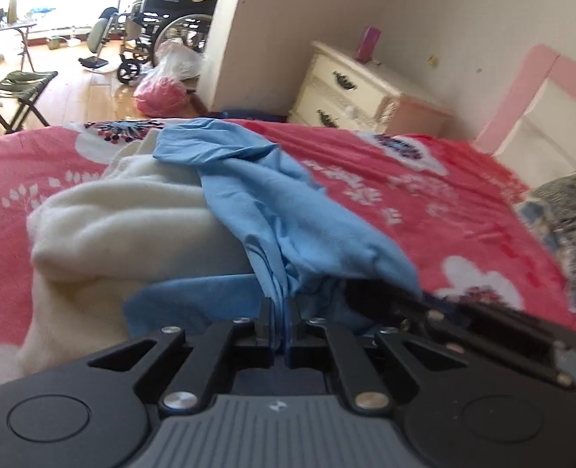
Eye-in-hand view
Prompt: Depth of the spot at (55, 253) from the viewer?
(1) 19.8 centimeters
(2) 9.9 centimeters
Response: 1

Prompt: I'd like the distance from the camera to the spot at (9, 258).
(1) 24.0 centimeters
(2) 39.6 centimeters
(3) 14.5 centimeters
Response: 1

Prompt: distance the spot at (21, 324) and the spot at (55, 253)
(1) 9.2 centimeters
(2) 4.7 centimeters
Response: 1

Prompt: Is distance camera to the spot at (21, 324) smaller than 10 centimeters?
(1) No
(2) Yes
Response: 1

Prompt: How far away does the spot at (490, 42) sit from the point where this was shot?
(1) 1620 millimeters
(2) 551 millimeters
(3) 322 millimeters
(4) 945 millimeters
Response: 4

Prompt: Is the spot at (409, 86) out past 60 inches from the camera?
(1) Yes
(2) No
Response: 2

